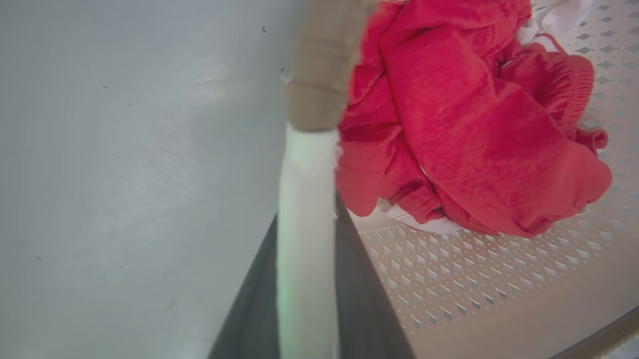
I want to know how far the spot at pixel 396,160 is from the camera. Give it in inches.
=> 7.9 in
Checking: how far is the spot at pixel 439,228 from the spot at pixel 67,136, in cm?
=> 32.0 cm
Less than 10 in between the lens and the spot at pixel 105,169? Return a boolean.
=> true
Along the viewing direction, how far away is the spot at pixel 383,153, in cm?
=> 18.1 cm
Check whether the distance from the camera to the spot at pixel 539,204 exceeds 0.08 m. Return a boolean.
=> true
